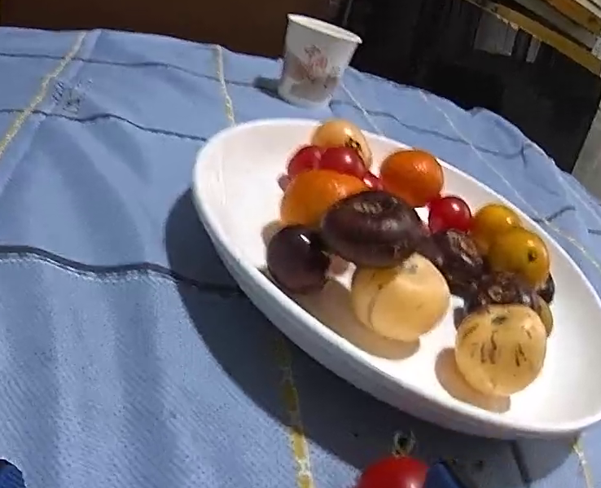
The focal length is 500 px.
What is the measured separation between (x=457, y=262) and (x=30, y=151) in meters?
0.257

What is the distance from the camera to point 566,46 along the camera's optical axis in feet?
4.690

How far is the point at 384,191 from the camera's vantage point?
20.9cm

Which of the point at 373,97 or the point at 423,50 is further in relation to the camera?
the point at 423,50

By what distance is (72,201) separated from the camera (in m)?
0.239

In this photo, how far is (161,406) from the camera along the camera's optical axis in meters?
0.160

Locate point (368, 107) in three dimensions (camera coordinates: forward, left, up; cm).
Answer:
(55.8, -8.0, 15.7)

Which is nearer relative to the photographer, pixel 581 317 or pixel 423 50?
pixel 581 317

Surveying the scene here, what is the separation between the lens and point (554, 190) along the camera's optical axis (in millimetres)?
529

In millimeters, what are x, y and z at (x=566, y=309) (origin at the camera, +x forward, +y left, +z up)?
(291, -174, -35)

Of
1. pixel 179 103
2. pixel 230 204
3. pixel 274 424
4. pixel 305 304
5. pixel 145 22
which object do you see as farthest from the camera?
pixel 145 22

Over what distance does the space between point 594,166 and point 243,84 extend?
5.350 feet

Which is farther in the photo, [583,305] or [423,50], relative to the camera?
[423,50]

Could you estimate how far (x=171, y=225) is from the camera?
9.71 inches

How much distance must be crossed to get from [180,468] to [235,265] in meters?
0.074

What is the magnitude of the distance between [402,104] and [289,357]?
50.3 centimetres

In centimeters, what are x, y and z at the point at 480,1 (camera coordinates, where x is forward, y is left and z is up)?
(143.5, -60.5, 80.6)

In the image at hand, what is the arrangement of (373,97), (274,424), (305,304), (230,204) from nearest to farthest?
(274,424) → (305,304) → (230,204) → (373,97)

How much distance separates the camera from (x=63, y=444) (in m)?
0.135

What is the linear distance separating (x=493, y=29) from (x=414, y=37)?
10.47 inches

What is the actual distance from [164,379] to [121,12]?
118.8cm

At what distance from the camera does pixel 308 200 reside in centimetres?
22.7

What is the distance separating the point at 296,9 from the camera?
123.6 centimetres
